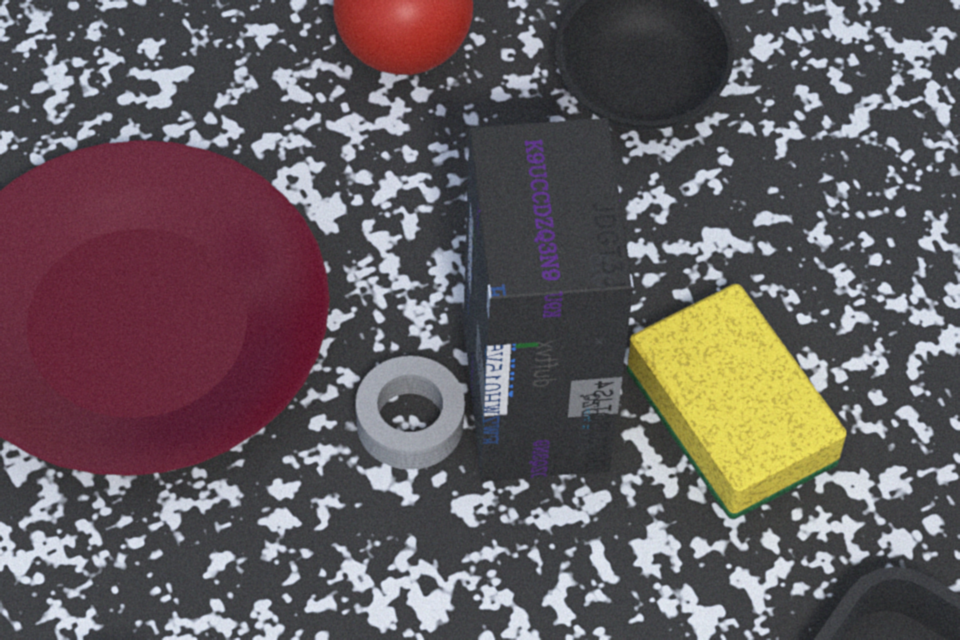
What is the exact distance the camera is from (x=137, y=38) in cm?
154.3

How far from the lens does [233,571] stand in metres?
1.386

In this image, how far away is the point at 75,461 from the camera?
1.390 metres

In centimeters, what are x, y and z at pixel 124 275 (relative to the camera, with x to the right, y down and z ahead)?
(-17.8, -2.2, 146.4)

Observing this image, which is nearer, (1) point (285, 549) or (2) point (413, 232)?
(1) point (285, 549)

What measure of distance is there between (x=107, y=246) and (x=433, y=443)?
0.669 ft

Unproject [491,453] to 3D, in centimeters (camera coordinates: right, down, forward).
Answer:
(0.5, 6.3, 138.8)

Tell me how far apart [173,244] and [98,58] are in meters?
0.126

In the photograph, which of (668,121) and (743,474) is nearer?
(743,474)

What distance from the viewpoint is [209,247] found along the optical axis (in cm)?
147.3

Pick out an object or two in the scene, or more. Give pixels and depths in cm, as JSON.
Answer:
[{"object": "sponge", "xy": [735, 401], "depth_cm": 140.1}]

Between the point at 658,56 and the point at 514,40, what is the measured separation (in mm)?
77

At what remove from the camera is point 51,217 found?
4.827ft

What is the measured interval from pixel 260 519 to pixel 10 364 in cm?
14.8

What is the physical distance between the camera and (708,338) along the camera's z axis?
55.84 inches

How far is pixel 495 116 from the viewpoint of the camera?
1.522 meters

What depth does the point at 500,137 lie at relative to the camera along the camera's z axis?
1.307 m
